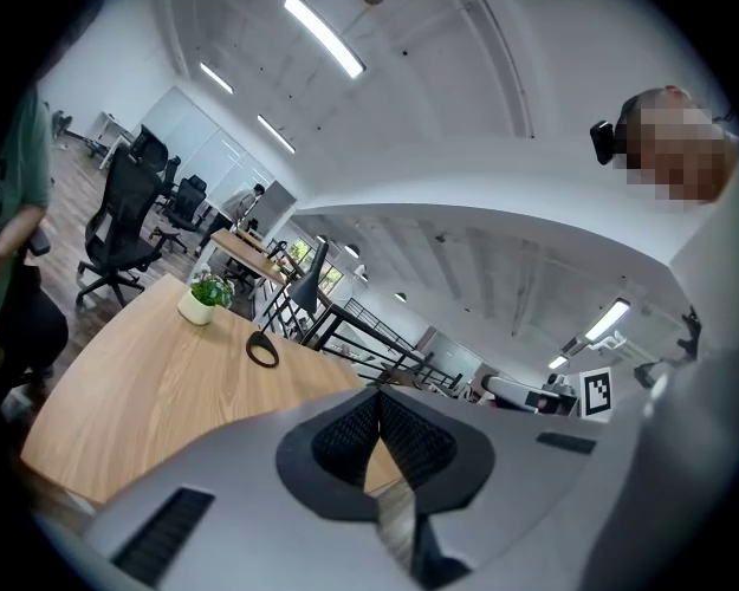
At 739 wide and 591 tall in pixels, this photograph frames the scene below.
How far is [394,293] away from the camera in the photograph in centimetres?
643.1

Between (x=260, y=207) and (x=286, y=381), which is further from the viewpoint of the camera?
(x=260, y=207)

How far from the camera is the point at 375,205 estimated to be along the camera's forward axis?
1989mm

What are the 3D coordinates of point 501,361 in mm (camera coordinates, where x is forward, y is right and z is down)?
(4804, 4271, 2136)

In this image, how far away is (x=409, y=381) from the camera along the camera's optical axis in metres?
2.275

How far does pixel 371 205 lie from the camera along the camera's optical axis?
6.711 feet

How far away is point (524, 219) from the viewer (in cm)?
81.9

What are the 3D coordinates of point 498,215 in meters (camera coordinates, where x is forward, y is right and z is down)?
(0.951, 0.833, -0.519)

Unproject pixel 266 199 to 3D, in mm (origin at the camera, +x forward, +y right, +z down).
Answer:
(4393, -2969, -2773)

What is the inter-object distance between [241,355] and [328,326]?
3.350 feet

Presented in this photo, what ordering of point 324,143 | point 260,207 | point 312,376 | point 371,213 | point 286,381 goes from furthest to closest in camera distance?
point 260,207
point 324,143
point 371,213
point 312,376
point 286,381

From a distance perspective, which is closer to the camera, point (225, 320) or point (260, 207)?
point (225, 320)

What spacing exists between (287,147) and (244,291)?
11.033ft

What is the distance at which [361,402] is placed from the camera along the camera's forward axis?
87 millimetres

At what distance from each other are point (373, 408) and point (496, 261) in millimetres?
3917

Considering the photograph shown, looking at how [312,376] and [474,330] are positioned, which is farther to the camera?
[474,330]

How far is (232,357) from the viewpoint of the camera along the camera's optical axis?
0.493 metres

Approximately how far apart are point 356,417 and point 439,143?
3082 millimetres

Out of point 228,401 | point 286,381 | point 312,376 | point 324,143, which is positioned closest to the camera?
point 228,401

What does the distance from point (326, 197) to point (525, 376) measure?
24.632 feet

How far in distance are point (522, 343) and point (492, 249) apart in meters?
3.966

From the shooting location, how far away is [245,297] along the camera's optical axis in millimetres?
2637

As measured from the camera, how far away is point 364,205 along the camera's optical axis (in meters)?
2.152
